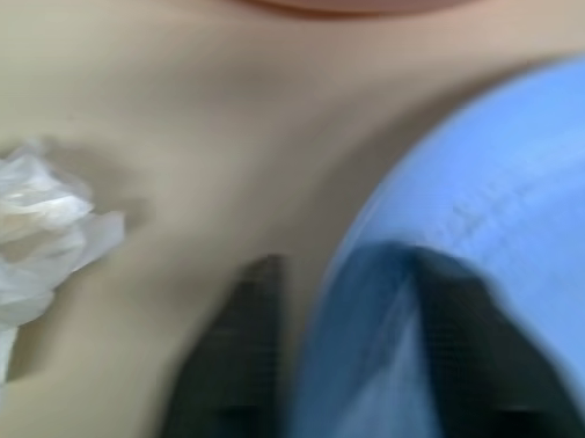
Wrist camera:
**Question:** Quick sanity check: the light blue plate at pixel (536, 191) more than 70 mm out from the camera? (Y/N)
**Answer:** Y.

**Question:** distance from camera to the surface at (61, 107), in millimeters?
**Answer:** 120 mm.

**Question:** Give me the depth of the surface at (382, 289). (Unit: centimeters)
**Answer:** 9.7 cm.

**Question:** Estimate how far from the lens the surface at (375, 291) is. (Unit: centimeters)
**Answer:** 9.7 cm.

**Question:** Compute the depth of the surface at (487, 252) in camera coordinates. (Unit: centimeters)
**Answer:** 10.6 cm.

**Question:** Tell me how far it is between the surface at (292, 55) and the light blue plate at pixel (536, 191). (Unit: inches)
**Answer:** 2.8 in.

